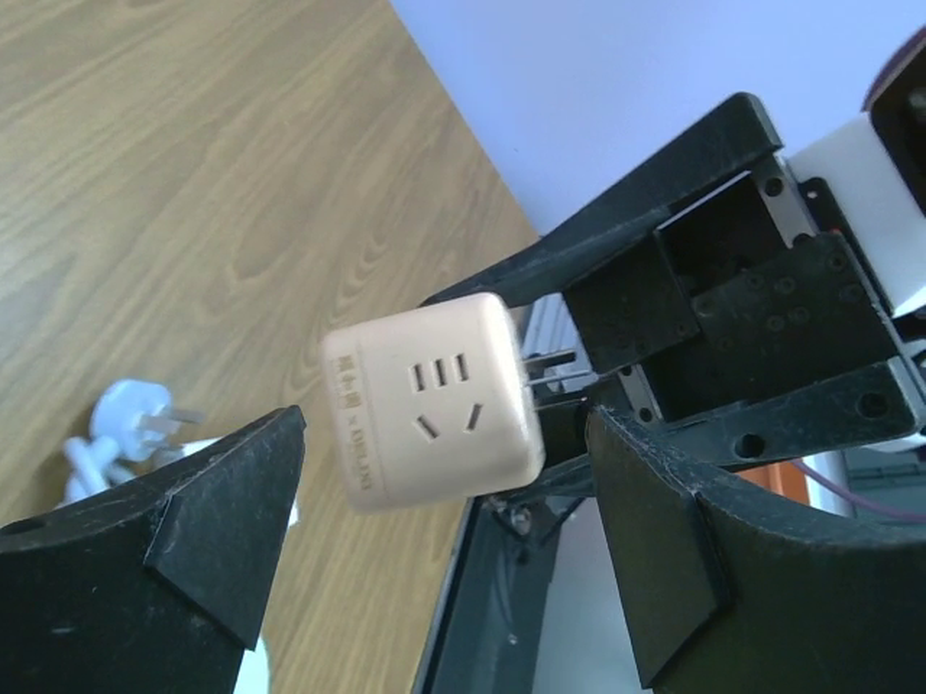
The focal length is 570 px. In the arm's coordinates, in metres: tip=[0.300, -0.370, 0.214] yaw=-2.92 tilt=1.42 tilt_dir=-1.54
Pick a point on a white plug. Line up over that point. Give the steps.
White plug: at (130, 420)
Where the gripper would land: (425, 421)
Error right in the image ≈ -0.016 m
Error up in the image ≈ 0.031 m
Image right, in the arm's axes = (cos(yaw), sin(yaw)) = (cos(-2.92), sin(-2.92)) = (-0.976, -0.220)
Image up, in the arm's axes = (-sin(yaw), cos(yaw)) = (0.220, -0.976)
Move = error right × image right + error up × image up = -0.016 × (-0.976, -0.220) + 0.031 × (0.220, -0.976) = (0.022, -0.027) m
Goal = tip + move = (0.300, -0.370) + (0.022, -0.027) = (0.322, -0.397) m
Distance to move = √(0.022² + (-0.027)²) = 0.035 m
Lined up already (within 0.02 m)? 0.035 ≥ 0.02, so no
